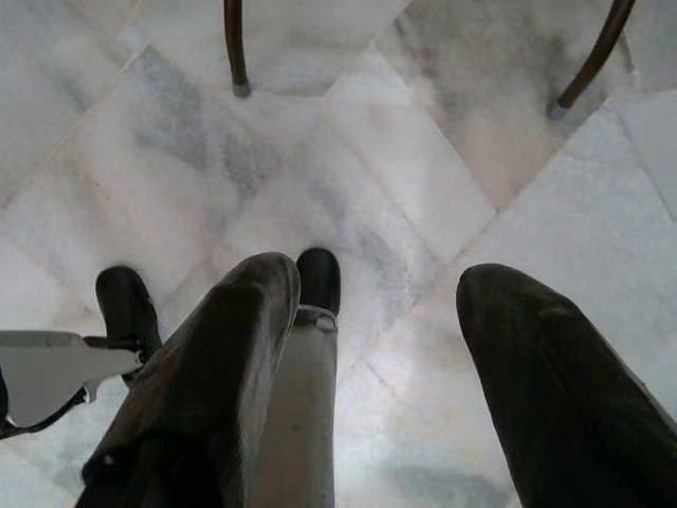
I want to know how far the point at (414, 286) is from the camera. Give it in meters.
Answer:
It's about 0.635 metres away.
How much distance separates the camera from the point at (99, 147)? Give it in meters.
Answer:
Somewhere near 0.631 metres.
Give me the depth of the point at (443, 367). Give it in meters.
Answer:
0.644 metres, roughly.
